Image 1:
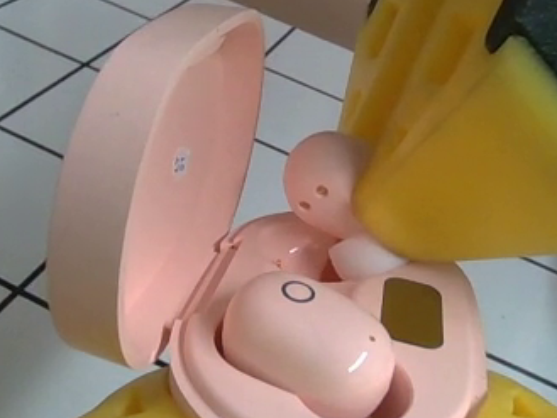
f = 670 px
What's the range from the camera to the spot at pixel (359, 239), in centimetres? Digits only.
10.1
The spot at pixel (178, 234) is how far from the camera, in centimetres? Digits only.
9.8
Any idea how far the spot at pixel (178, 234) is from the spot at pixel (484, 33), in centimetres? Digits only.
5.0
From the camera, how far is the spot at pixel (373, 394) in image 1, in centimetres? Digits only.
7.5
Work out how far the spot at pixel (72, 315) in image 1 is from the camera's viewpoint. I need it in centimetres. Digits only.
6.9
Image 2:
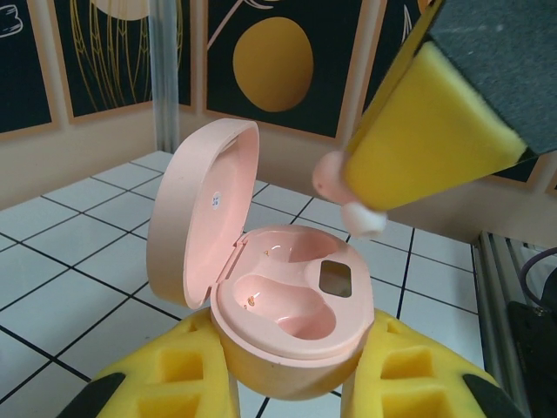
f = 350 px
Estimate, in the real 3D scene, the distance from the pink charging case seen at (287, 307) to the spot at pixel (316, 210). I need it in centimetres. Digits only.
57.1
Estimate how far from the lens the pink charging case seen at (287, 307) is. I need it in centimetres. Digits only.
8.5
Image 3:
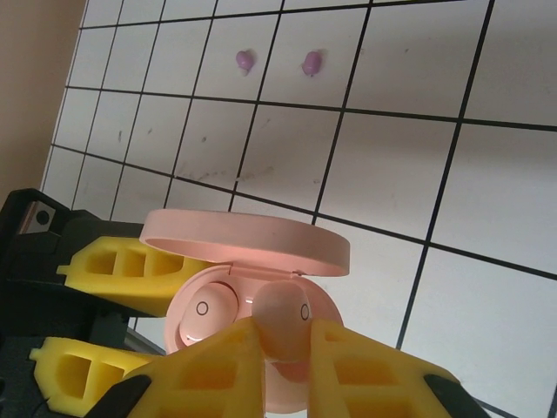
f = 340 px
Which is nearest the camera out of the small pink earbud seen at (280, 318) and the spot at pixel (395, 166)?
small pink earbud seen at (280, 318)
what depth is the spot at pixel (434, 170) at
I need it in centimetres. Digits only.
27.4
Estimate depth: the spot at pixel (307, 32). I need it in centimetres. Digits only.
34.7
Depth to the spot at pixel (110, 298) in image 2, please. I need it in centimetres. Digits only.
40.5
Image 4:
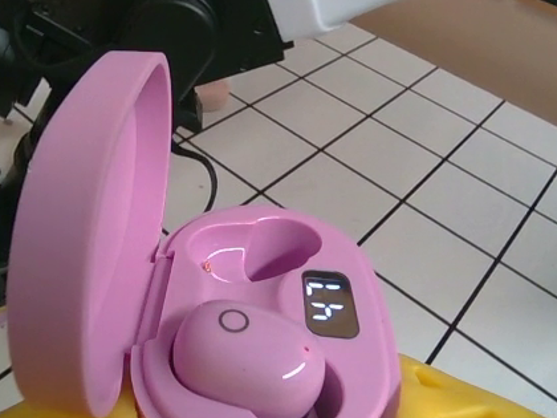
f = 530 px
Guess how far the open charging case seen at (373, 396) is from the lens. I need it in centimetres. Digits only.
7.2
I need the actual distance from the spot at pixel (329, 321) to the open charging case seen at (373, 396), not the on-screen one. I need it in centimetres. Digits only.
1.4
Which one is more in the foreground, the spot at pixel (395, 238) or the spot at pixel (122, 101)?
spot at pixel (122, 101)
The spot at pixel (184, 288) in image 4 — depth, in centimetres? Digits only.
8.7
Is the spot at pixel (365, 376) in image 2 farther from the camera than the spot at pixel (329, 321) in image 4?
no
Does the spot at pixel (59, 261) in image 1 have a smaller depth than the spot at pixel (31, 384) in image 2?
yes
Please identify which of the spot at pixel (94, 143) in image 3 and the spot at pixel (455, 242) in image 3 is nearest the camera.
spot at pixel (455, 242) in image 3
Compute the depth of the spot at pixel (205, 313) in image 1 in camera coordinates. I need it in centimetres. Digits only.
8.6
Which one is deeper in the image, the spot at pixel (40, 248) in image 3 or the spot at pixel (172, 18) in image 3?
spot at pixel (172, 18) in image 3
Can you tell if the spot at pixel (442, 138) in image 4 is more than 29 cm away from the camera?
yes
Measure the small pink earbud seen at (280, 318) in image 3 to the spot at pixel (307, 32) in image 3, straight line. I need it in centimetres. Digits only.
33.8
